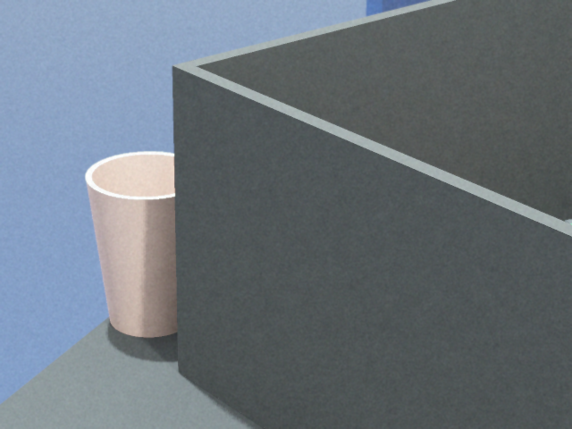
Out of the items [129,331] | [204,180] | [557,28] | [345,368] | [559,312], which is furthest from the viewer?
[557,28]

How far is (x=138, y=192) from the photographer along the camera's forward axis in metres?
0.872

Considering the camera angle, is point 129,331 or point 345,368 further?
point 129,331

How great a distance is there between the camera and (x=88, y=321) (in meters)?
2.730

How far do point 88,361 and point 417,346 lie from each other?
23.3cm

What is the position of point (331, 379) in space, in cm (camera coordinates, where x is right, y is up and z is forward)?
(2.1, -7.6, 71.7)

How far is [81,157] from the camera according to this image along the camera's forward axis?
3416 mm

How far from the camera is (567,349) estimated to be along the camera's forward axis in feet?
1.951

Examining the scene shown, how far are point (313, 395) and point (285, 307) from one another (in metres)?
0.043

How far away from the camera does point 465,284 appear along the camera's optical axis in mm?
629

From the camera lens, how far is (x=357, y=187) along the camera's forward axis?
2.185 feet

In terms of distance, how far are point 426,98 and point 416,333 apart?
0.774ft

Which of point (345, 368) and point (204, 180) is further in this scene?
point (204, 180)

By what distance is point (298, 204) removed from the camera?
2.299 ft

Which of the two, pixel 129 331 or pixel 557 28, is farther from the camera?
pixel 557 28

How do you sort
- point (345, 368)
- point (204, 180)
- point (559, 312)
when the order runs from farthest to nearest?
point (204, 180), point (345, 368), point (559, 312)

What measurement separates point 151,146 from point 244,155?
2.777 metres

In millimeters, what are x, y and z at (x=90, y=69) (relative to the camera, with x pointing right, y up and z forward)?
(-497, 369, 3955)

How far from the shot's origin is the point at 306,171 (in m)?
0.690

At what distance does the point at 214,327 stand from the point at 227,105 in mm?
123

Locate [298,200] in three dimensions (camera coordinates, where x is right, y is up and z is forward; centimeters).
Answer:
(0.5, 0.6, 70.1)

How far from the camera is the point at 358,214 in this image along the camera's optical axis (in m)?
0.670

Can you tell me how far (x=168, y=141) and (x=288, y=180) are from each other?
2.823 metres
